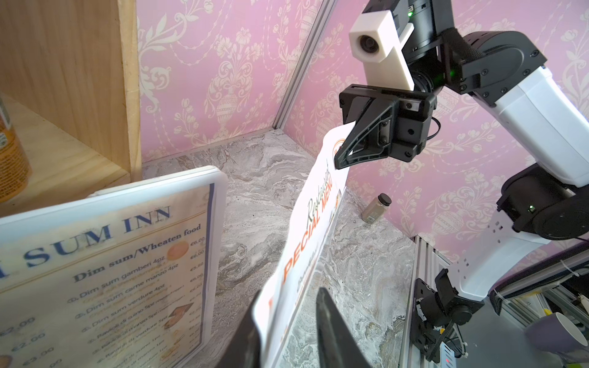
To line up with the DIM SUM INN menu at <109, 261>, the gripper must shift left.
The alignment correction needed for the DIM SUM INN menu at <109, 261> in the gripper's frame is 12.6 cm to the left and 2.2 cm down.
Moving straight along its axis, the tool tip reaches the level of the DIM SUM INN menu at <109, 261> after 4.0 cm.
